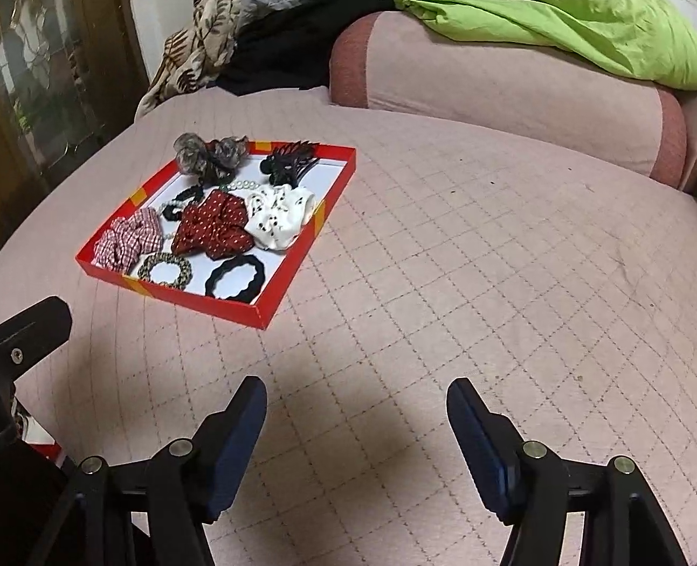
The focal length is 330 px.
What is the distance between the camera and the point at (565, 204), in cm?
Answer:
about 35.5 centimetres
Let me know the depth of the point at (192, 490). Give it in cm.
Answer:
about 6.1 centimetres
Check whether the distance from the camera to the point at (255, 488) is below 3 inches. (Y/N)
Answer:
N
